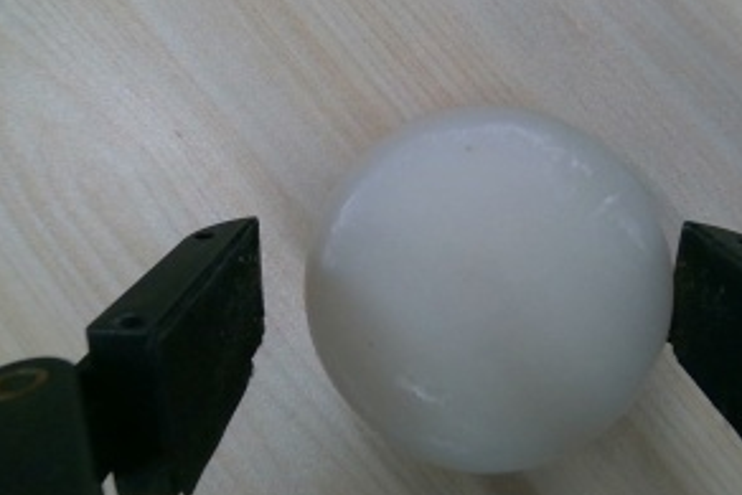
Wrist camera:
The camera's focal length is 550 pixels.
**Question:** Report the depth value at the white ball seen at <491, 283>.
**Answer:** The white ball seen at <491, 283> sits about 9.2 cm away.

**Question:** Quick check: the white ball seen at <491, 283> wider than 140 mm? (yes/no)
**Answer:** no

